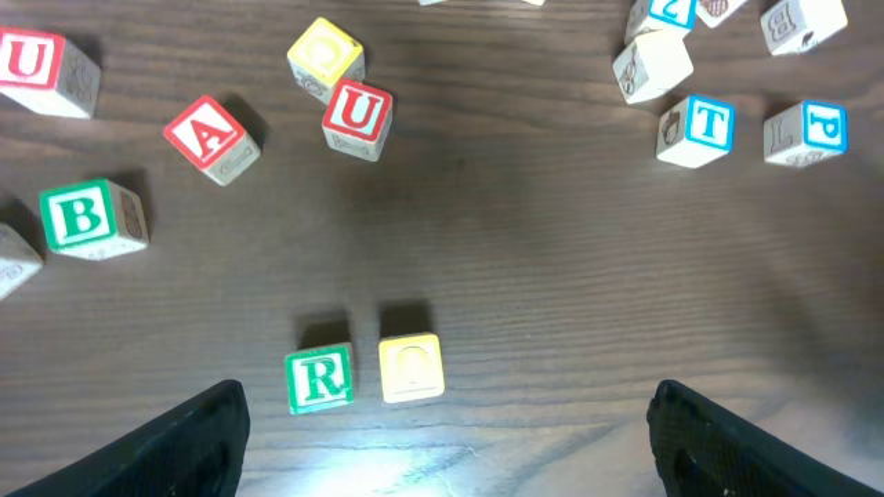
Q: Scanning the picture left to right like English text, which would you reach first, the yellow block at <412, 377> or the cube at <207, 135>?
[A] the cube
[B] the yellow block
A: A
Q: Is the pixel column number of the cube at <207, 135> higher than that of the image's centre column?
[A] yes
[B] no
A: B
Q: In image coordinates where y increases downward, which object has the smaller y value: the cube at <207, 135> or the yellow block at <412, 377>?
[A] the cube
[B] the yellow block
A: A
